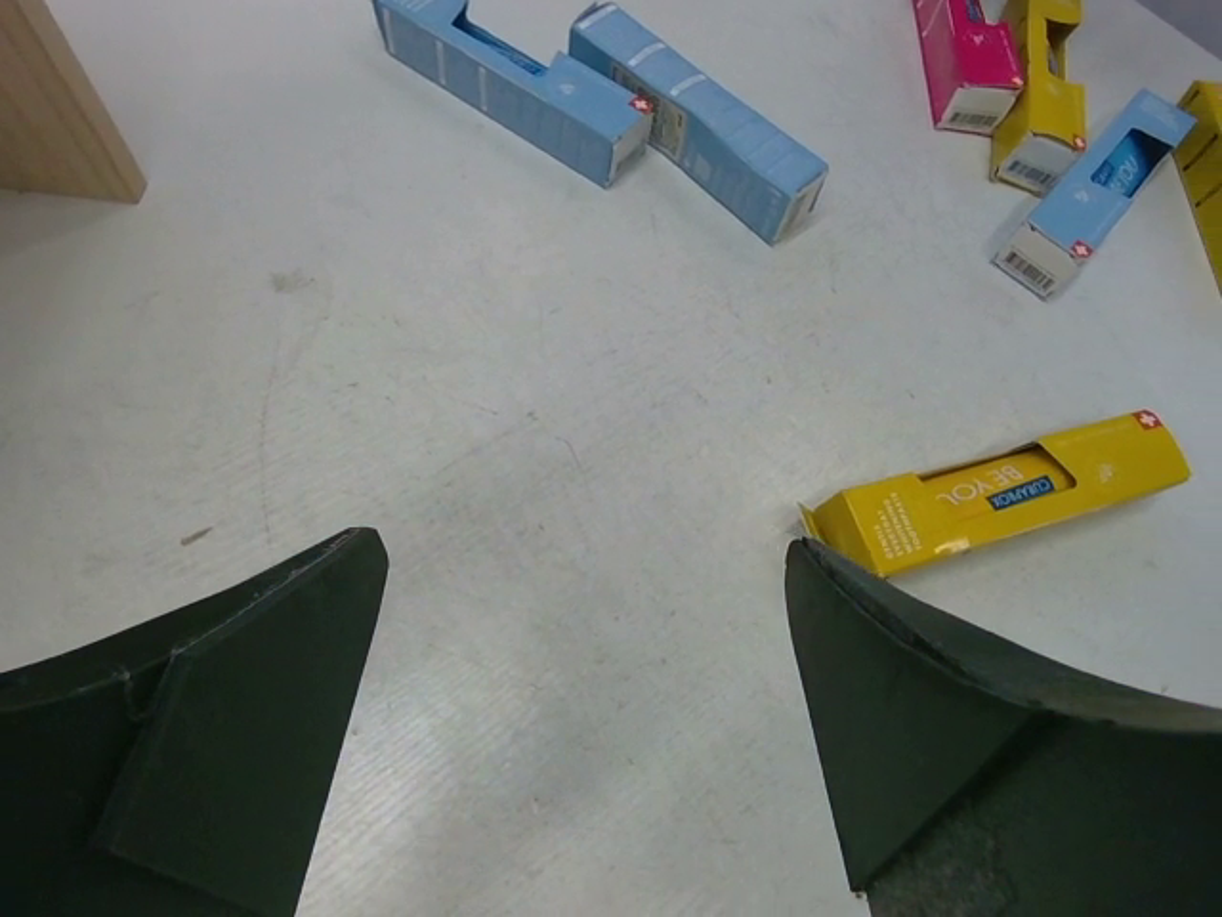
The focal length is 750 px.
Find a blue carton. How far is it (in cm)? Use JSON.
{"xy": [732, 151], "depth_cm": 37.6}
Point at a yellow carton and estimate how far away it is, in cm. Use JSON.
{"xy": [902, 524], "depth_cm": 30.1}
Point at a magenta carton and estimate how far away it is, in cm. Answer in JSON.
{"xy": [974, 75], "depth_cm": 43.1}
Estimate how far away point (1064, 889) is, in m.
0.063
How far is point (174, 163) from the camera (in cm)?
38.0
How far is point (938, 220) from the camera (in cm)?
42.2
